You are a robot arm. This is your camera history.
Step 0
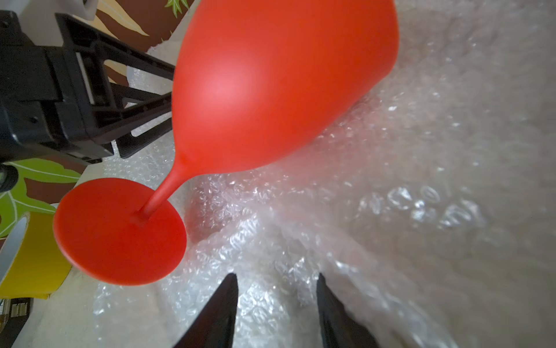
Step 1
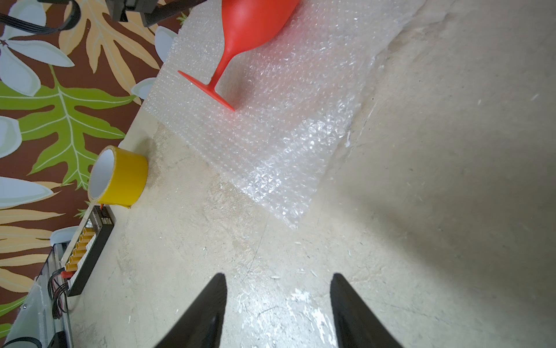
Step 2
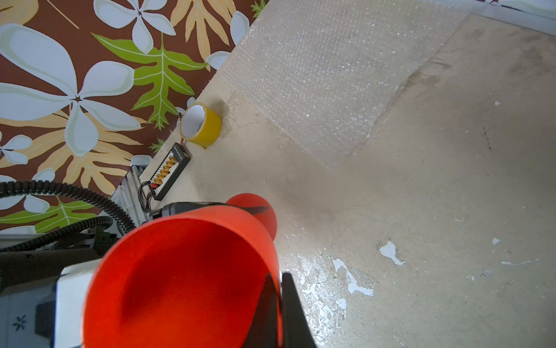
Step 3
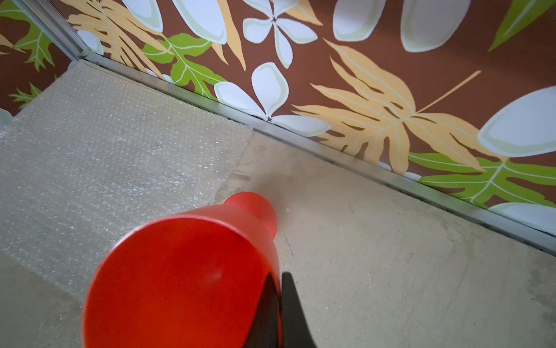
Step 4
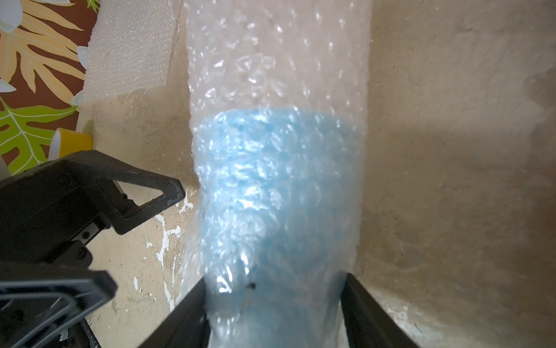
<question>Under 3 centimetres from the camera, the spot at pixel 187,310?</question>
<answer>No.</answer>
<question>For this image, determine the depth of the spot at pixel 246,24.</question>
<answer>7.3 centimetres.</answer>
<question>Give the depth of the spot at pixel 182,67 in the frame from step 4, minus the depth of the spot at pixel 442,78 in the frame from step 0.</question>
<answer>17.9 centimetres.</answer>
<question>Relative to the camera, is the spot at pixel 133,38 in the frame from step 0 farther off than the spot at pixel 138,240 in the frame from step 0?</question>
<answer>Yes.</answer>
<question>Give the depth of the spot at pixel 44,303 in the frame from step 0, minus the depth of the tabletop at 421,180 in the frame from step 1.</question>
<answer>8.6 centimetres.</answer>
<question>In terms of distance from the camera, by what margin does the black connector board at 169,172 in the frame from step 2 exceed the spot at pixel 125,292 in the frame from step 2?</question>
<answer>41.6 centimetres.</answer>
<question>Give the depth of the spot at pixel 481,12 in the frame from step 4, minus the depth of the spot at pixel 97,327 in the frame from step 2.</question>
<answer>2.9 centimetres.</answer>
